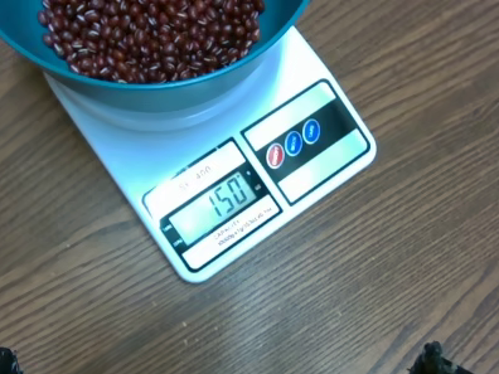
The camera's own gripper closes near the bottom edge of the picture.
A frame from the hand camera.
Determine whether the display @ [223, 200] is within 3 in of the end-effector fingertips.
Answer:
no
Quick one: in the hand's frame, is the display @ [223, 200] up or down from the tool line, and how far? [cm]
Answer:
down: 2 cm
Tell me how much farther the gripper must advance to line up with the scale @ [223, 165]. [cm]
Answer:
17 cm
